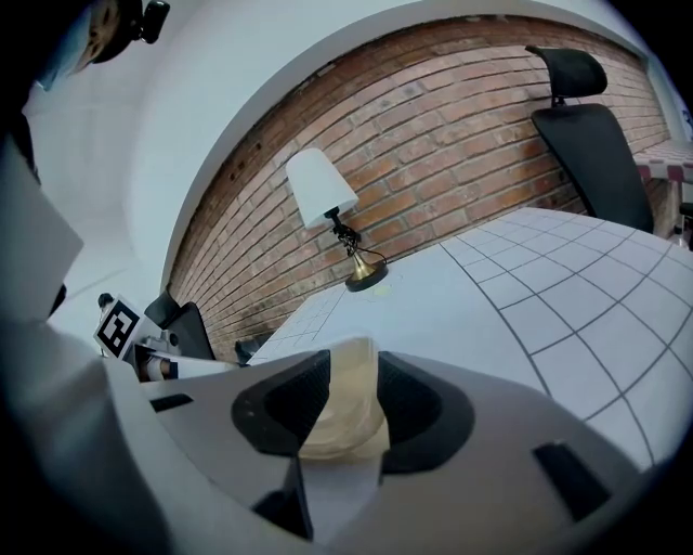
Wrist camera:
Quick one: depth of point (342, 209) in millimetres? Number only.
441
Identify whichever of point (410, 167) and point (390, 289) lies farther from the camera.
point (410, 167)
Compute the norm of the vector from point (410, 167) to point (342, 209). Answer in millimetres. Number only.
239
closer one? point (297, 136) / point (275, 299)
point (297, 136)
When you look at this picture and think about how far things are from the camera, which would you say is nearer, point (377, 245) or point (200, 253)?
point (377, 245)
